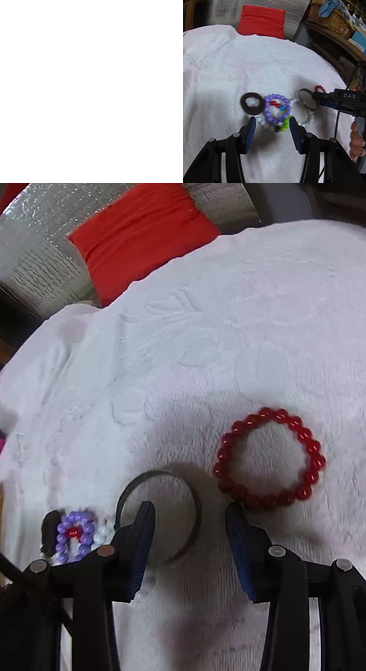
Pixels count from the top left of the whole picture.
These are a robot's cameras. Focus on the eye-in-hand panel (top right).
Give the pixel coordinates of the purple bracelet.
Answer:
[279, 109]

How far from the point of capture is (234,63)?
213mm

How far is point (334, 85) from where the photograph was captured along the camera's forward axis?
331 mm

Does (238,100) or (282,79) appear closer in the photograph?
(238,100)

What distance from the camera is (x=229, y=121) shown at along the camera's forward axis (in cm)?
12.5

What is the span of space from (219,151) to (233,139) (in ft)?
0.077

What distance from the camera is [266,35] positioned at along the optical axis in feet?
1.918

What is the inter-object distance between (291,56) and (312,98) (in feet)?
0.690

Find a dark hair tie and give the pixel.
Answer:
(252,103)

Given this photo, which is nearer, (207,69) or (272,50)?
(207,69)

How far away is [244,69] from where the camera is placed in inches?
8.08

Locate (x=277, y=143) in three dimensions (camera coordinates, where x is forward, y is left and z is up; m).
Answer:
(0.123, -0.005, -0.084)

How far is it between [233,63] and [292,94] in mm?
178

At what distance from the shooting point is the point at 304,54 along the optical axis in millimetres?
443

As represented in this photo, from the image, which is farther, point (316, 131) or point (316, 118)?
point (316, 118)

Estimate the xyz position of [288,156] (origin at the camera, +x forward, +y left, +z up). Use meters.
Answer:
(0.112, -0.025, -0.107)

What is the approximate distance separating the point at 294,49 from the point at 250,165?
0.522 metres

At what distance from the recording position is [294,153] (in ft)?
0.382

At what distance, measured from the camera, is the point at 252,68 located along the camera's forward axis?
0.215m

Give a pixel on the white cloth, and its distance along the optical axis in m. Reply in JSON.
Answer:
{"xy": [229, 63], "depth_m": 0.210}
